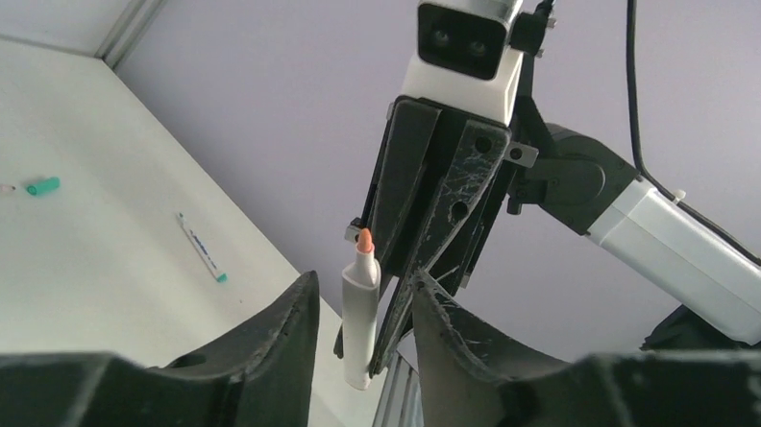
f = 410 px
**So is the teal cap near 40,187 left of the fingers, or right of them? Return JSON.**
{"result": "left"}

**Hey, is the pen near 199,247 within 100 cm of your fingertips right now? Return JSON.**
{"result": true}

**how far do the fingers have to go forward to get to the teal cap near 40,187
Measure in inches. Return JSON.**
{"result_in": 8.4}

